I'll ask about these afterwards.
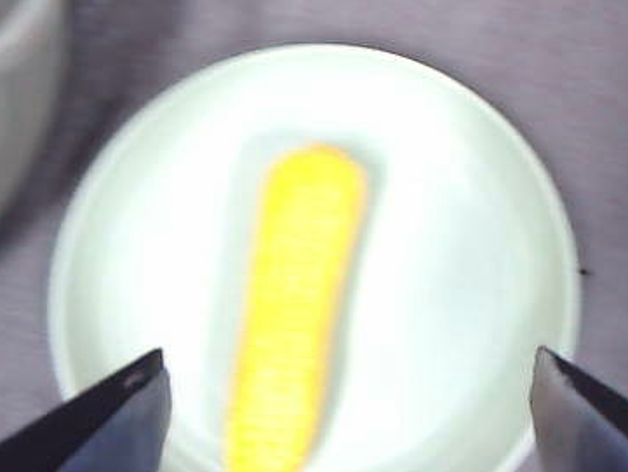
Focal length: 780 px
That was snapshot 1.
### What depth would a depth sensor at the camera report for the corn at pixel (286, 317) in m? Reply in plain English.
0.285 m, roughly.

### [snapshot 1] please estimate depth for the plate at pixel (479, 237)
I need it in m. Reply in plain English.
The plate at pixel (479, 237) sits about 0.323 m away.

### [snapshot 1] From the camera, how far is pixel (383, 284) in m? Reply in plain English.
Approximately 0.324 m.

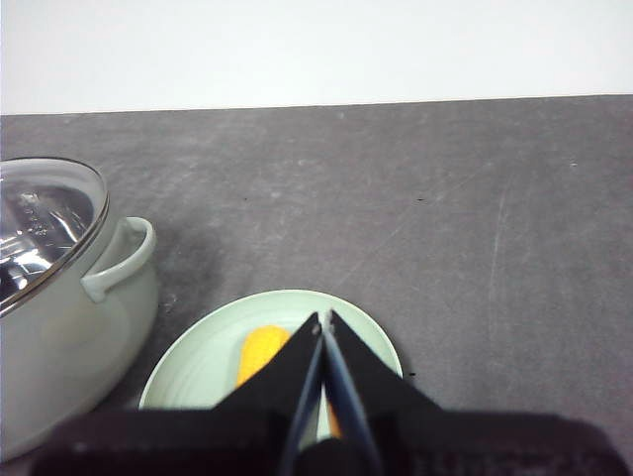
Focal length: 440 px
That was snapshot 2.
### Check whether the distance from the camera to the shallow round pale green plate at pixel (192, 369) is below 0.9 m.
Yes.

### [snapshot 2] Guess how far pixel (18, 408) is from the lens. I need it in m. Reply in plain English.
0.294 m, roughly.

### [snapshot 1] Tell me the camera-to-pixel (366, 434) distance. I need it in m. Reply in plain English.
Close to 0.312 m.

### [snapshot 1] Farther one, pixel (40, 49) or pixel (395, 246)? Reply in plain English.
I'd go with pixel (395, 246).

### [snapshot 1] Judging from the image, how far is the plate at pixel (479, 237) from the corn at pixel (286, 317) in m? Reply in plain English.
Estimated: 0.092 m.

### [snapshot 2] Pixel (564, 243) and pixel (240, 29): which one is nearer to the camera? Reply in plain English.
Pixel (564, 243) is in front.

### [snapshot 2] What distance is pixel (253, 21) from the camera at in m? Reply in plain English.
It's 0.721 m away.

